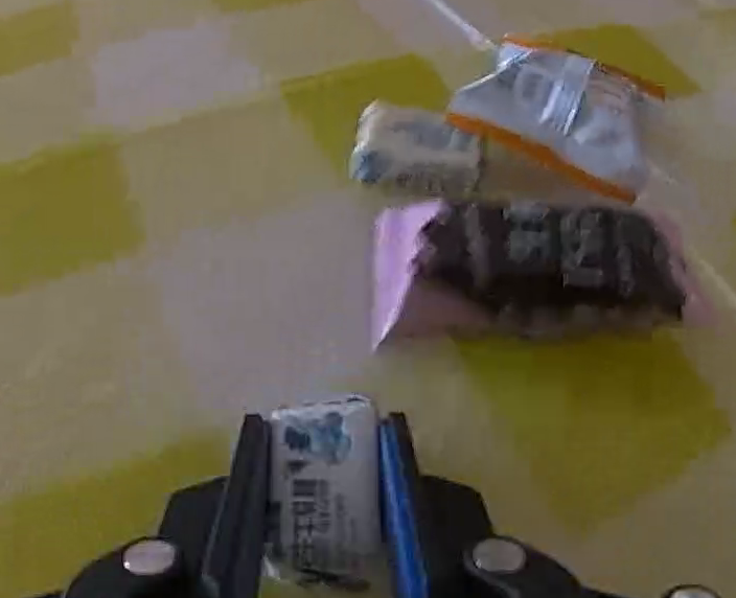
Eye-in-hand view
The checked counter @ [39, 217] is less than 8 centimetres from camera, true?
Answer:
no
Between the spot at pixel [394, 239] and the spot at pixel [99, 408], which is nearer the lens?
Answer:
the spot at pixel [99, 408]
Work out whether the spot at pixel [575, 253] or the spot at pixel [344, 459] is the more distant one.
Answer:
the spot at pixel [575, 253]
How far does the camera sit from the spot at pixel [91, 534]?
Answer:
11.6 centimetres
